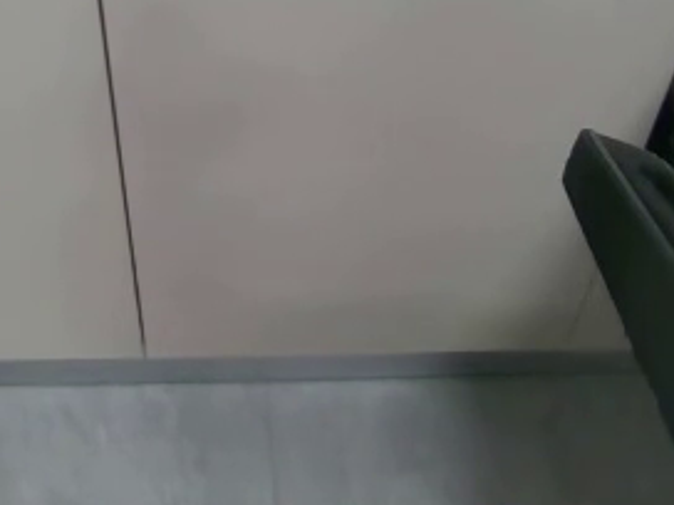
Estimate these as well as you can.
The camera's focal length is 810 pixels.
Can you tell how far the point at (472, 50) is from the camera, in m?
0.565 m.
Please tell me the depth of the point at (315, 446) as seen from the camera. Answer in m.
0.828 m.
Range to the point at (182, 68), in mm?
537 mm.
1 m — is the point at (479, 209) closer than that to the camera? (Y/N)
Y.
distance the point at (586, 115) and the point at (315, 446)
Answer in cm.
41.5 cm.
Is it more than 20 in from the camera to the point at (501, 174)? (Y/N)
Y.
